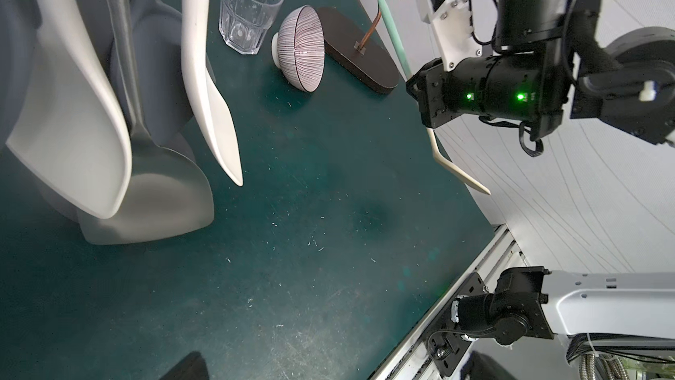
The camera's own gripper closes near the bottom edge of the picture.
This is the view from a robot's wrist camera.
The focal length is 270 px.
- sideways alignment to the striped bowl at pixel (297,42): 5.7 cm left
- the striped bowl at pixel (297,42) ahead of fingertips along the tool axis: 39.4 cm
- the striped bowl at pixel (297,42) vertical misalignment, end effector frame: 12.2 cm up
